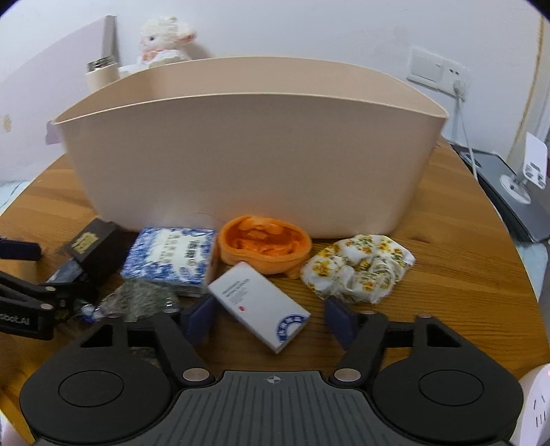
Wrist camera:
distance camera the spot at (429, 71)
434 mm
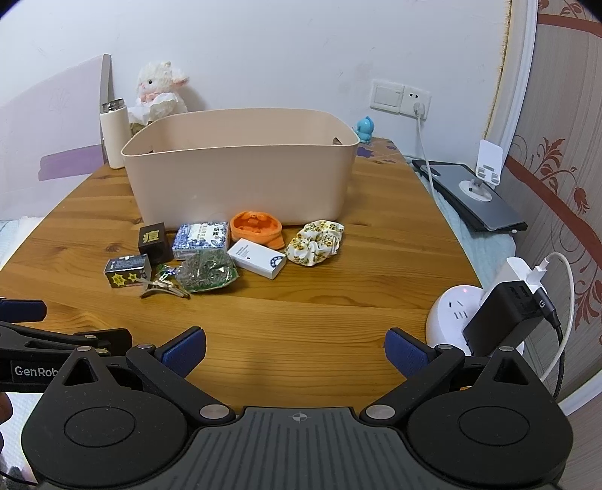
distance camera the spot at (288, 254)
314 mm
